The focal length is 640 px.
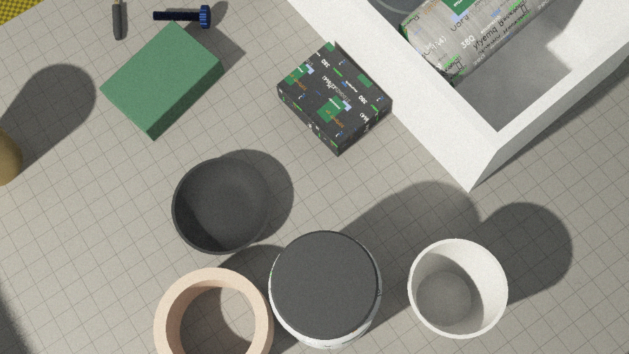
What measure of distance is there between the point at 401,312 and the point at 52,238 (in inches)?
13.33

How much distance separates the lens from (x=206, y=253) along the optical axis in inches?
22.76

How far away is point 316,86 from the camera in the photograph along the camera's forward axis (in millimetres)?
614

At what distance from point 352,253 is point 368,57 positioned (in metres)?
0.200

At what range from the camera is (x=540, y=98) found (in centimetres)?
50.4

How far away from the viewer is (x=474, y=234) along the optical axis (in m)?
0.595

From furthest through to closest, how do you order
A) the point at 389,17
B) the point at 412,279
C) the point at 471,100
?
1. the point at 471,100
2. the point at 389,17
3. the point at 412,279

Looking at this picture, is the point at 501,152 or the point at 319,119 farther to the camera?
the point at 319,119

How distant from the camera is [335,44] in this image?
64.4 centimetres

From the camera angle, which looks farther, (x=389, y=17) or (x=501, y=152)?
(x=389, y=17)

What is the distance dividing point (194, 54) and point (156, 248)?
193mm

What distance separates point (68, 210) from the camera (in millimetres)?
620

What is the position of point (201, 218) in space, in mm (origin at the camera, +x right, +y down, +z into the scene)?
(-107, 39, 607)

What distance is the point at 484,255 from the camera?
0.516 meters

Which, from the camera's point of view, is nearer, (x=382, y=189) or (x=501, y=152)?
(x=501, y=152)

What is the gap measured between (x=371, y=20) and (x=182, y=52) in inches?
8.11

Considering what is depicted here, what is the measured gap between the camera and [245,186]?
2.011ft

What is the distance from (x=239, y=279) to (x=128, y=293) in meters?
0.122

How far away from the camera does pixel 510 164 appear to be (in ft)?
2.014

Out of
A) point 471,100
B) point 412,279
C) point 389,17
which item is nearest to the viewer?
point 412,279

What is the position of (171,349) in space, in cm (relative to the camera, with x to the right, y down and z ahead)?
(-11.9, 14.4, 53.3)

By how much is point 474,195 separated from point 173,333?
304 mm

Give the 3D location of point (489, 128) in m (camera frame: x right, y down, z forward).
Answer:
(0.137, -0.038, 0.498)
